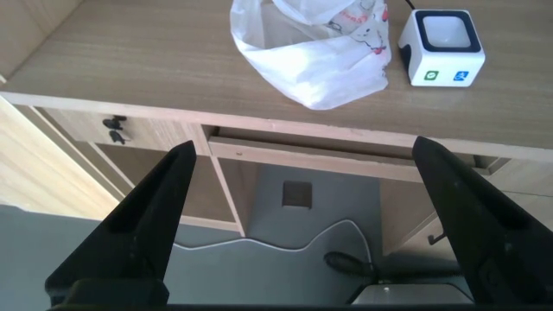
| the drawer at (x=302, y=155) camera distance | 51 centimeters |
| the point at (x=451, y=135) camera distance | 40 centimeters |
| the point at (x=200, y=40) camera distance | 51 centimeters |
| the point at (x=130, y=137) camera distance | 52 centimeters |
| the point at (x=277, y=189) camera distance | 112 centimeters |
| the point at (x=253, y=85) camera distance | 45 centimeters |
